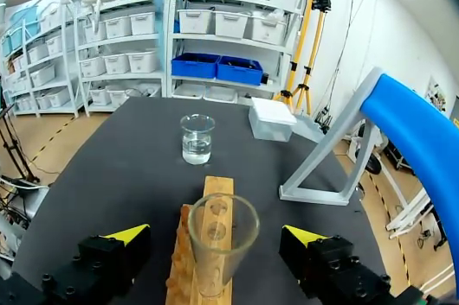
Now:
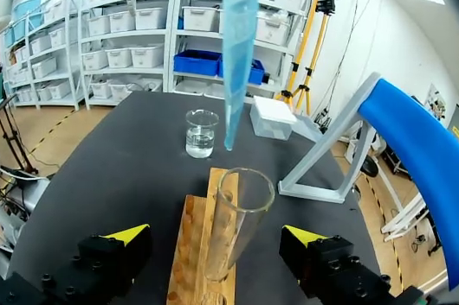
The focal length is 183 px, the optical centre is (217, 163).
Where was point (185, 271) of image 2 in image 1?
[183, 284]
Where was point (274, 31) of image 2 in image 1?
[270, 31]
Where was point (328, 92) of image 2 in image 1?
[328, 90]
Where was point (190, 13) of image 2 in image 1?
[186, 16]
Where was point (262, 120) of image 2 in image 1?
[261, 122]
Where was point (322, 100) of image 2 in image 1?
[322, 98]
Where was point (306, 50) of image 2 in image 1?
[303, 48]
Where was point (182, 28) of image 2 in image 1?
[178, 31]
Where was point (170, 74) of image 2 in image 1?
[168, 78]
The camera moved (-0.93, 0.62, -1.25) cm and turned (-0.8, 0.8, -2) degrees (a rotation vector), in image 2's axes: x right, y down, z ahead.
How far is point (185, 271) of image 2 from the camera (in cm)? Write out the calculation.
Same point in image 1: (183, 284)
Lens distortion: too large to triangulate
Depth ~ 19.9 cm
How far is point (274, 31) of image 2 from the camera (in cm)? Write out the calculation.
Same point in image 1: (270, 31)
Lens distortion: too large to triangulate
Depth ~ 120.7 cm
